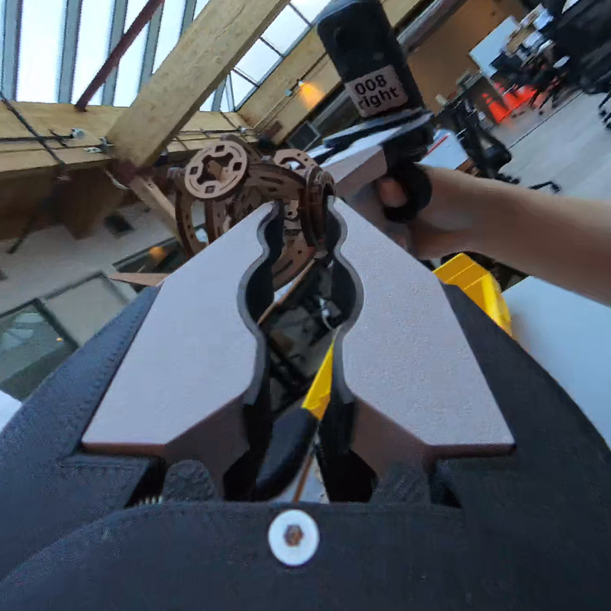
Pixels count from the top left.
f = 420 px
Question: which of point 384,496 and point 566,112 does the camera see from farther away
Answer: point 566,112

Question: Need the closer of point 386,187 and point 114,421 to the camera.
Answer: point 114,421

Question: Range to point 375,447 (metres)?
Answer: 0.074

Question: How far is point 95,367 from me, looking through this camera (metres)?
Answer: 0.079

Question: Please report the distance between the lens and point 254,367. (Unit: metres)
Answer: 0.079

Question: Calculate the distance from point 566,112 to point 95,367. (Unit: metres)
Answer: 5.929

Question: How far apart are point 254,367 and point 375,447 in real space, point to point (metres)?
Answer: 0.024

